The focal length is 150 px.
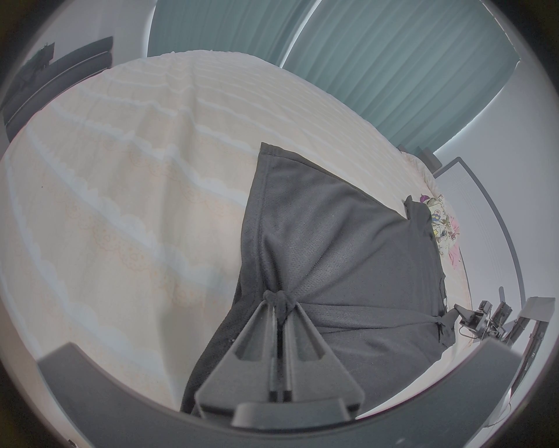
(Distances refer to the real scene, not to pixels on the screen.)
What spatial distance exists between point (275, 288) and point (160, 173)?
140 mm

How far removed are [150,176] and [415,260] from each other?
0.422 m

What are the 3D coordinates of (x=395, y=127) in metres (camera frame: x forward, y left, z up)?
(1.125, -1.185, 0.980)

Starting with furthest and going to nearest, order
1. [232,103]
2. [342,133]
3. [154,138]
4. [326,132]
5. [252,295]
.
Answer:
1. [342,133]
2. [326,132]
3. [232,103]
4. [154,138]
5. [252,295]

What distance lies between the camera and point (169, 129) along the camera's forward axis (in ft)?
0.460

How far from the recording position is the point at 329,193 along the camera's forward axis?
188 mm

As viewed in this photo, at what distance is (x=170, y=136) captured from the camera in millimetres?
128

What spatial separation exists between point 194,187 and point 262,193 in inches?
2.58

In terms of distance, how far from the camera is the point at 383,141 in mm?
782

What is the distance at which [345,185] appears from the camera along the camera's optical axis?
214 millimetres

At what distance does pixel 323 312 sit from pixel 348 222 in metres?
0.115

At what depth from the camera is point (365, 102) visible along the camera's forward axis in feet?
3.380

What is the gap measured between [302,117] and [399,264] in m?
0.368

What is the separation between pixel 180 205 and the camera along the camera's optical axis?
0.111 m

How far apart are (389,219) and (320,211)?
173 mm

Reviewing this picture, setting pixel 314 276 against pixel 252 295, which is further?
pixel 314 276

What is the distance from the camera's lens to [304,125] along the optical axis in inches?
11.43

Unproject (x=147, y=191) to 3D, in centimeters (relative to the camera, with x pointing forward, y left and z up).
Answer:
(10.3, 11.3, 2.8)

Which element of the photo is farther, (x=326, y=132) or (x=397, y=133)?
(x=397, y=133)

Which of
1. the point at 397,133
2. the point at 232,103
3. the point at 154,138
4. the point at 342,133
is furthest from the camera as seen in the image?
the point at 397,133

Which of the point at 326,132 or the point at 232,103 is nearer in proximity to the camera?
the point at 232,103

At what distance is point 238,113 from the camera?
21.2cm

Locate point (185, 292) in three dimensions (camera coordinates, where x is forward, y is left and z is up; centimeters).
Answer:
(8.7, 6.3, -4.6)
